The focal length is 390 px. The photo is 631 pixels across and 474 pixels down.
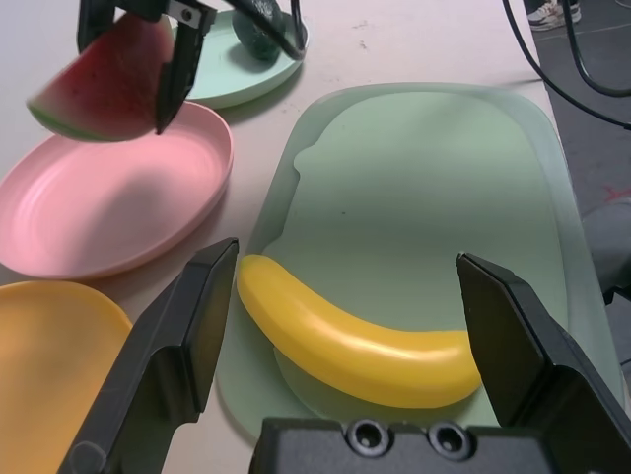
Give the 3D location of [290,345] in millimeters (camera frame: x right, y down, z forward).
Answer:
(-12, 52, 191)

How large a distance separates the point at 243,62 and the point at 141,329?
1.413ft

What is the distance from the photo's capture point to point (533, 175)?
11.09 inches

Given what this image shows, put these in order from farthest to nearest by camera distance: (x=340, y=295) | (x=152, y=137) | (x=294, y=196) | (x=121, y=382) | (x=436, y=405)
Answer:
(x=152, y=137), (x=294, y=196), (x=340, y=295), (x=436, y=405), (x=121, y=382)

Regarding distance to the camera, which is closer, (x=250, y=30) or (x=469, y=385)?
(x=469, y=385)

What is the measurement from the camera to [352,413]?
0.650 ft

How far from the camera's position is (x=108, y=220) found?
31.2cm

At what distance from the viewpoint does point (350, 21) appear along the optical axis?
1.584 ft

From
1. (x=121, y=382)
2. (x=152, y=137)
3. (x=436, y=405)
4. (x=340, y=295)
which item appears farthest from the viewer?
(x=152, y=137)

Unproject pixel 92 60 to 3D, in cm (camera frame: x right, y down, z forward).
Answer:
(-12.8, -10.2, 22.3)

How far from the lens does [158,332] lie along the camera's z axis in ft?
0.263

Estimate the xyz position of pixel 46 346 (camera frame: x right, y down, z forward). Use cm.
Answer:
(-17.2, 6.9, 24.9)

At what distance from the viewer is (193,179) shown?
1.080 feet

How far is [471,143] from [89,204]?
0.318m

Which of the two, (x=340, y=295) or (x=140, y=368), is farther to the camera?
(x=340, y=295)

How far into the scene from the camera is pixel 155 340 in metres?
0.078

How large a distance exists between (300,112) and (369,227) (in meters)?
0.162

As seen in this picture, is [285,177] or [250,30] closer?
[285,177]

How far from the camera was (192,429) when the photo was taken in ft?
0.686

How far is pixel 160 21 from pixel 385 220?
19.4cm

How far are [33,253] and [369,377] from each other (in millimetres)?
268

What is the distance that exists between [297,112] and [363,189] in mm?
128

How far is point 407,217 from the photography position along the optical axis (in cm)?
27.4
